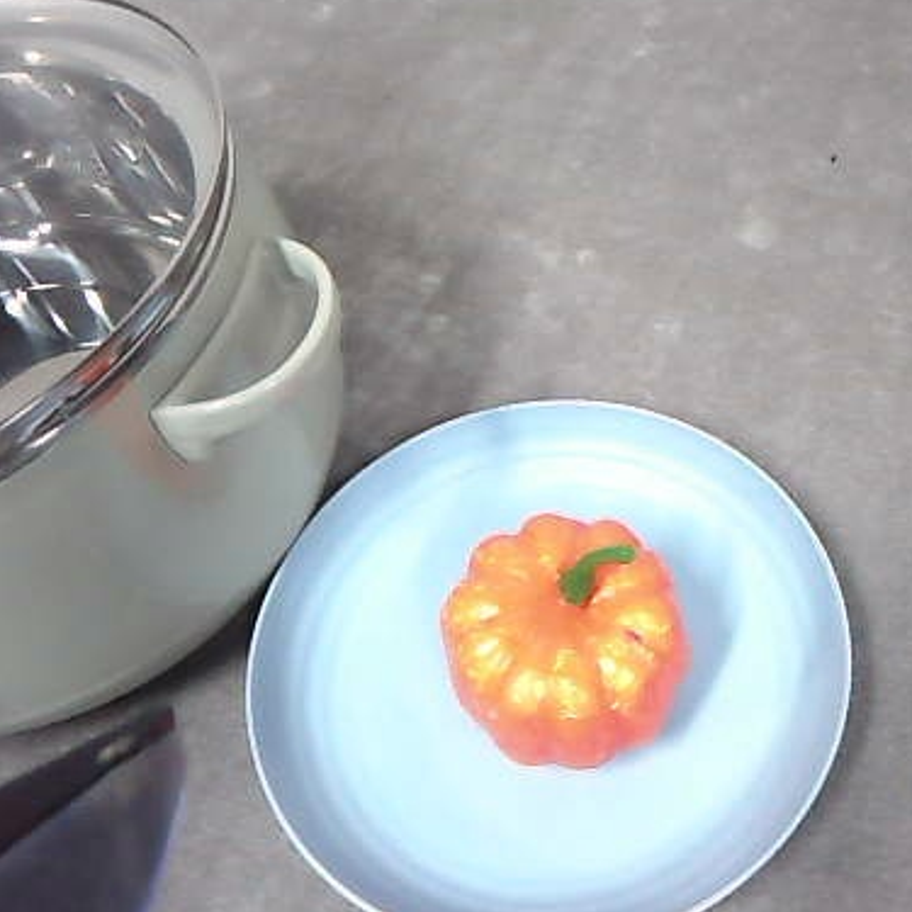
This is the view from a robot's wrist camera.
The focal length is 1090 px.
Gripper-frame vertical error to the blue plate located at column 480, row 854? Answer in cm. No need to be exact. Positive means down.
15

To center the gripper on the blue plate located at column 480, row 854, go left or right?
left

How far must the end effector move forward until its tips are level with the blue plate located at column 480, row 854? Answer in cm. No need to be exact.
17

